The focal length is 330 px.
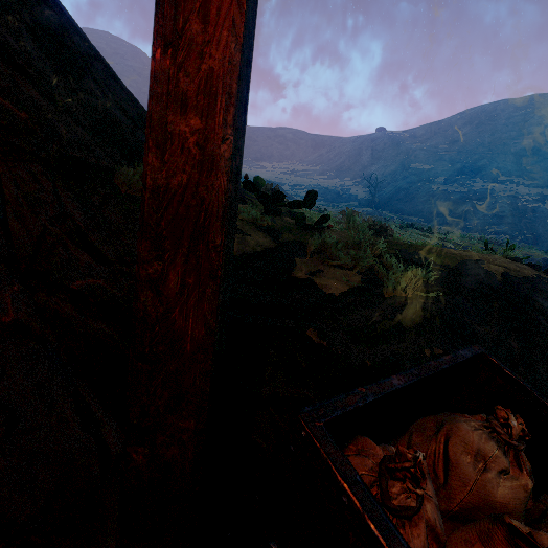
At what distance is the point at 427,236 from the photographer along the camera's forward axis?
714 inches

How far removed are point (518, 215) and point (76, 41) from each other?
1953 inches

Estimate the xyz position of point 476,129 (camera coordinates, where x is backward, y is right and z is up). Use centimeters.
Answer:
(-7157, 4542, 3270)

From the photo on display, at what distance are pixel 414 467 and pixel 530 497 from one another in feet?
2.30

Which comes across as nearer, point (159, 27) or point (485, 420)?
point (159, 27)

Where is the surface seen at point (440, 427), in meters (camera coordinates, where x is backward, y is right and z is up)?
(-1.39, 0.68, -0.61)

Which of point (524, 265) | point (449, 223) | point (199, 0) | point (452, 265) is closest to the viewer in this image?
point (199, 0)

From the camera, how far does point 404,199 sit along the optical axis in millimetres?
52987

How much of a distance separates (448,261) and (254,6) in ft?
12.0

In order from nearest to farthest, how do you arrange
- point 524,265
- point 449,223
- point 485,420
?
1. point 485,420
2. point 524,265
3. point 449,223

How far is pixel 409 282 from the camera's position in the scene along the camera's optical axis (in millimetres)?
3372

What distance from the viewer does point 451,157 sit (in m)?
64.1

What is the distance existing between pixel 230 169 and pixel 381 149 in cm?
8579

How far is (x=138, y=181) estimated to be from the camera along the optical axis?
124 inches

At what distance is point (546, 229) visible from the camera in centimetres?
3732

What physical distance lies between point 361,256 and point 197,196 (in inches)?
106

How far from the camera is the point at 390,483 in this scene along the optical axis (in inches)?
38.9

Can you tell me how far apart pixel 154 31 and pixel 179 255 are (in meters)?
0.62

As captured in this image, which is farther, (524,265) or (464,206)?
(464,206)

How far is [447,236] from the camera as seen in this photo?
63.9ft

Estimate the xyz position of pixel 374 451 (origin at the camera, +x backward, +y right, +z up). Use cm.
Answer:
(-112, 33, -57)

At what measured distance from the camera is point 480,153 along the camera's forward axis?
63.7 meters

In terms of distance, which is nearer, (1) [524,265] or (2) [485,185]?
(1) [524,265]
